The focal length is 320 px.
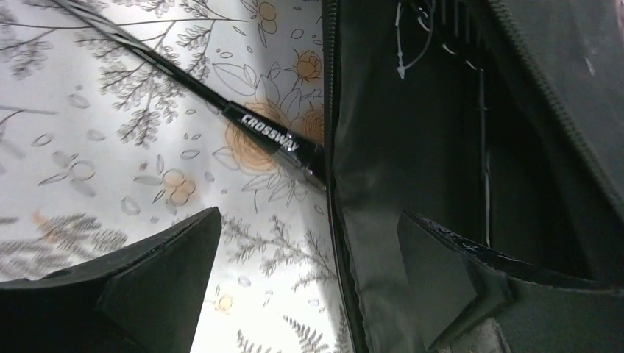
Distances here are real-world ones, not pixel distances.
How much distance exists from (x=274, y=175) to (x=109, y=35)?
0.337 ft

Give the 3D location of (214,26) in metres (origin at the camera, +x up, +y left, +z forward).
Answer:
(0.080, 0.052, 0.164)

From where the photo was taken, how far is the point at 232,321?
0.174 meters

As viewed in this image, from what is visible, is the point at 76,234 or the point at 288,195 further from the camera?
the point at 288,195

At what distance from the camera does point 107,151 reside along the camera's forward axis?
0.459 ft

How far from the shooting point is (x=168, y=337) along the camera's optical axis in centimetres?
9.4

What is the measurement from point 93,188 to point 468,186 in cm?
19.9

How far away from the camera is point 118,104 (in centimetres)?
14.2

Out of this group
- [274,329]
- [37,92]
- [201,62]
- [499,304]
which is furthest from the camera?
[274,329]

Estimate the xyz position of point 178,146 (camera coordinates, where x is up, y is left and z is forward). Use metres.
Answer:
(0.016, 0.067, 0.156)

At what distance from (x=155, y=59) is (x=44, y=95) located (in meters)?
0.047

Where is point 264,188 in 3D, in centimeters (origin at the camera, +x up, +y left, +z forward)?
(-0.5, 2.8, 18.2)

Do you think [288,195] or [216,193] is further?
[288,195]

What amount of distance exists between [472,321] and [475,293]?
10mm

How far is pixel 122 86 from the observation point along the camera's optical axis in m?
0.142

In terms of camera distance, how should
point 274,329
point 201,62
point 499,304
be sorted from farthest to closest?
point 274,329
point 201,62
point 499,304

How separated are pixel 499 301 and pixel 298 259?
138 millimetres

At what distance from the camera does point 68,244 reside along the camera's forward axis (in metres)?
0.133

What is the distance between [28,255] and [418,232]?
0.155m

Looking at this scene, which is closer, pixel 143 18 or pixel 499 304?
pixel 499 304

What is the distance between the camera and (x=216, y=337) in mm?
169

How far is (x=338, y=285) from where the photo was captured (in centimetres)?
21.4

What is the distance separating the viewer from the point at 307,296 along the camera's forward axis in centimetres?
20.0
